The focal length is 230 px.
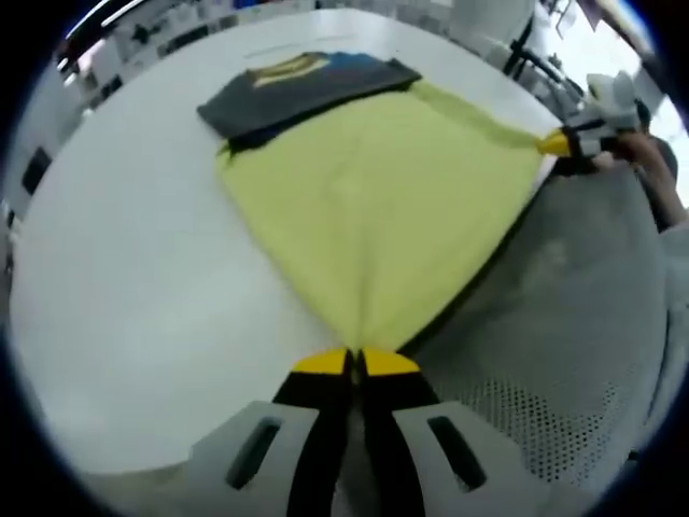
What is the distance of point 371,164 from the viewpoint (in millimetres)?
207

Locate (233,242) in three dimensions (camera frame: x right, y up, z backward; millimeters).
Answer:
(-98, 8, -170)

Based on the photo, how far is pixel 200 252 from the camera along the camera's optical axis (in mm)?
164

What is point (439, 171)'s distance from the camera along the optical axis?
0.206 m

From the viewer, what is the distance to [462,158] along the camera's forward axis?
219mm

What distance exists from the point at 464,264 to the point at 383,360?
92 millimetres

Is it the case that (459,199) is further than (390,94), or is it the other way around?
(390,94)

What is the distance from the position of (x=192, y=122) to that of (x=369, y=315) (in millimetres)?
339

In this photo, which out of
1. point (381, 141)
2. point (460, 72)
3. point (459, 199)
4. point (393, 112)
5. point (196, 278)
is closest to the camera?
point (196, 278)

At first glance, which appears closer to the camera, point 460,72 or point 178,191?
point 178,191

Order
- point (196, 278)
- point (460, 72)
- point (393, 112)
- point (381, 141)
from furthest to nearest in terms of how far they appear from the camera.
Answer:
point (460, 72), point (393, 112), point (381, 141), point (196, 278)

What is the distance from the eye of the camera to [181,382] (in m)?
0.122

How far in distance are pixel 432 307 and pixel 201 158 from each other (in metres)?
0.267

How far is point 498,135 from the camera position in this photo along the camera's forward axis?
0.758 ft

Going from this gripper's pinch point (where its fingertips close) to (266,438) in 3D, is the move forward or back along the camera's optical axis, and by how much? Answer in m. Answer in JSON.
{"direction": "back", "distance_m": 0.075}

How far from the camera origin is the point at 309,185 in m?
0.191

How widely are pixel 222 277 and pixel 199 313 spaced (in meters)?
0.036

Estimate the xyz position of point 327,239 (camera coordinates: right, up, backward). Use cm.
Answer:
(-1.7, 0.9, -15.9)

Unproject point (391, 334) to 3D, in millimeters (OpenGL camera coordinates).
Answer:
(23, -47, -125)

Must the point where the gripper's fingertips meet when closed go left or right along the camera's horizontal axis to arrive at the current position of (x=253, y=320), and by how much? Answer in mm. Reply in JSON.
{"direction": "left", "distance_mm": 69}

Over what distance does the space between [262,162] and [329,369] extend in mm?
194

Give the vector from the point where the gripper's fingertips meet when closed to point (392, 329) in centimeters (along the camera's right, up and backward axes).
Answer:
(2.6, 0.6, -0.2)

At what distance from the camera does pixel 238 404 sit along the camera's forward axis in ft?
0.411

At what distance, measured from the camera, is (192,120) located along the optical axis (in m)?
0.228

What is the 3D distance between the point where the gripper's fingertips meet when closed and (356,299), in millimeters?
25

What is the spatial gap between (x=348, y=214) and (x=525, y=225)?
0.222m
